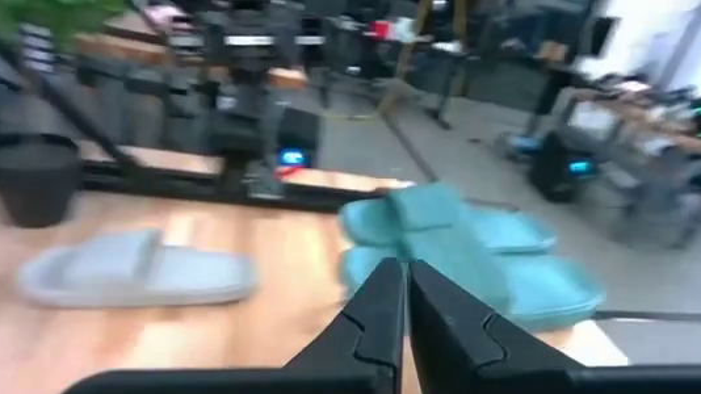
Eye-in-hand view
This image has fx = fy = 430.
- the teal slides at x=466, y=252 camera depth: 372 mm
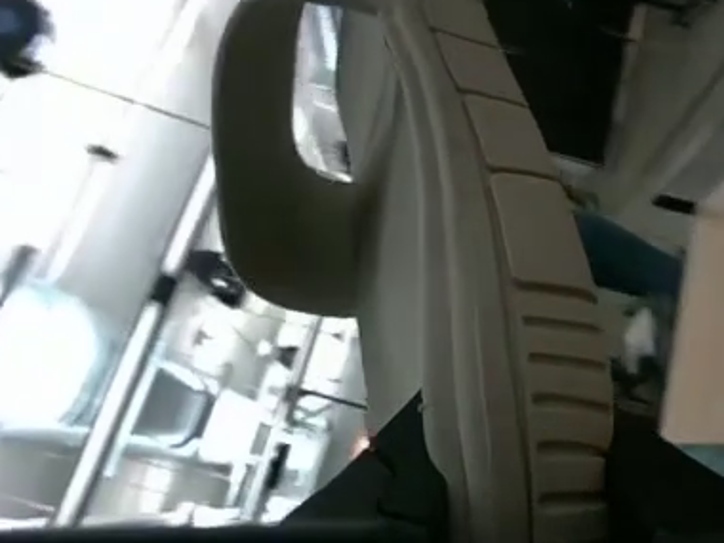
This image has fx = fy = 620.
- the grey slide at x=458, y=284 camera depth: 82 mm
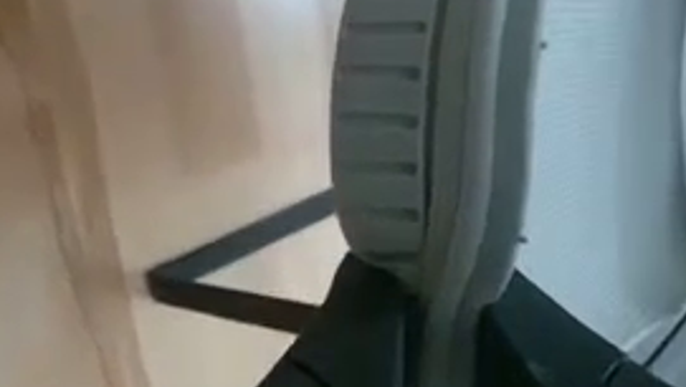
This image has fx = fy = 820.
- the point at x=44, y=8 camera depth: 255 mm
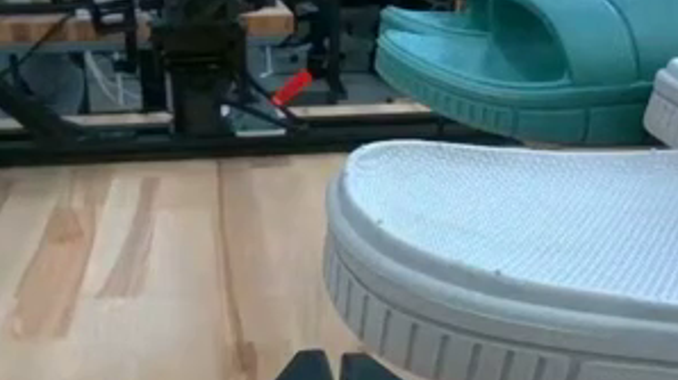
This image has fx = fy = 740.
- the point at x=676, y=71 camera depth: 262 mm
